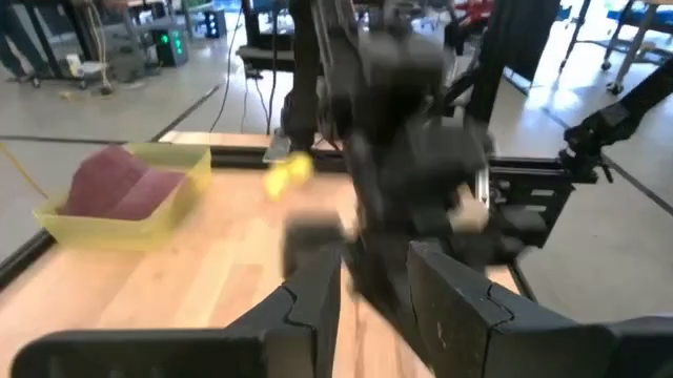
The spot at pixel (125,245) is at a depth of 0.52 meters.
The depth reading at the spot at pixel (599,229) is 1.96 meters.
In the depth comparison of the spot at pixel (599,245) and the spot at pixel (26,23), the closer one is the spot at pixel (599,245).
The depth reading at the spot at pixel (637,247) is 1.84 meters.
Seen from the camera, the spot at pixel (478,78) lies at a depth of 0.63 meters.
